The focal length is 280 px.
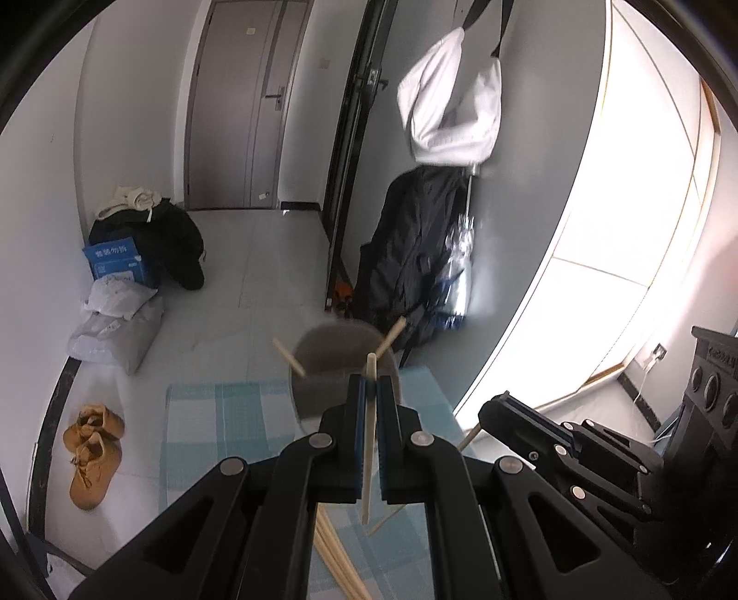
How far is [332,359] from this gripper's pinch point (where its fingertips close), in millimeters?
173

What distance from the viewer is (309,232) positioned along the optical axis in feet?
6.521

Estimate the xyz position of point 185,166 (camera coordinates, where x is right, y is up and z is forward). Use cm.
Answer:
(-152.1, 122.7, 176.6)

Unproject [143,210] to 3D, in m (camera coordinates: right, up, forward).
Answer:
(-0.953, 0.443, 0.866)

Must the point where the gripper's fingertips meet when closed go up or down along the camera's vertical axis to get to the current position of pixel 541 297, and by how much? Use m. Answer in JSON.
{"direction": "up", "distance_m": 0.065}

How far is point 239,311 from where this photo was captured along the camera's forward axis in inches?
45.75

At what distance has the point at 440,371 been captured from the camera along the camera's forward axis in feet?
2.203

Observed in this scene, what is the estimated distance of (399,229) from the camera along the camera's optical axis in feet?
1.698

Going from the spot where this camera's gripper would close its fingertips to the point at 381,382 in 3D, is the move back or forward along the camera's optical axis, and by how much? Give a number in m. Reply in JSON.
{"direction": "back", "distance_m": 0.018}

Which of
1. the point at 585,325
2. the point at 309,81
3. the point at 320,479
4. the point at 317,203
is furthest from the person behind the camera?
the point at 317,203

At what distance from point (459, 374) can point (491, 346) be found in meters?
0.121

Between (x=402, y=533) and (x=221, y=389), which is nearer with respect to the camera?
(x=402, y=533)

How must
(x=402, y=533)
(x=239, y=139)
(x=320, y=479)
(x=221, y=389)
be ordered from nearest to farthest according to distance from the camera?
(x=320, y=479) < (x=402, y=533) < (x=221, y=389) < (x=239, y=139)

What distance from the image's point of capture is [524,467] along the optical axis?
0.061 meters

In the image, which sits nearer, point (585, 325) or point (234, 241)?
point (585, 325)

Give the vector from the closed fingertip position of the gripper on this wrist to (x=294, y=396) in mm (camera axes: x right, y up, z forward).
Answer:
(-70, -43, 125)

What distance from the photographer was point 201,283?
3.949 ft

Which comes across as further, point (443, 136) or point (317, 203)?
point (317, 203)

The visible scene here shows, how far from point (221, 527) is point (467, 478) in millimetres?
60

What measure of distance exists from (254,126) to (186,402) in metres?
2.275

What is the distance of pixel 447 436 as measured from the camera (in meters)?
0.395

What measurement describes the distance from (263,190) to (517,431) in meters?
2.536

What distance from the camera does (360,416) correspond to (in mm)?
92

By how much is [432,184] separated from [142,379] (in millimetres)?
1071

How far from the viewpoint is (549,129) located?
31.7 cm

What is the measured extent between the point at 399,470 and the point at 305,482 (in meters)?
0.026

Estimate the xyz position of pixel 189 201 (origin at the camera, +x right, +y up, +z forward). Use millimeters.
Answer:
(-1568, 995, 1990)
